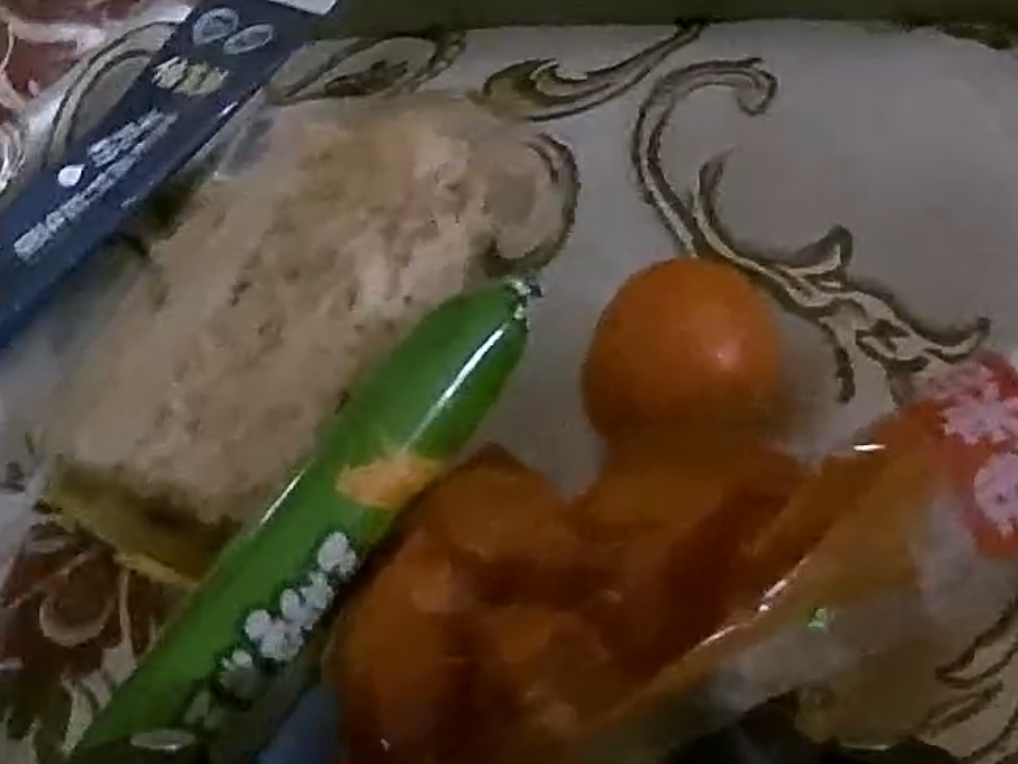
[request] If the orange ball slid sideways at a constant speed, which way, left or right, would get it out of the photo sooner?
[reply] Right.
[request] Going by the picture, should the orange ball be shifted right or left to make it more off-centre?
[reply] Right.
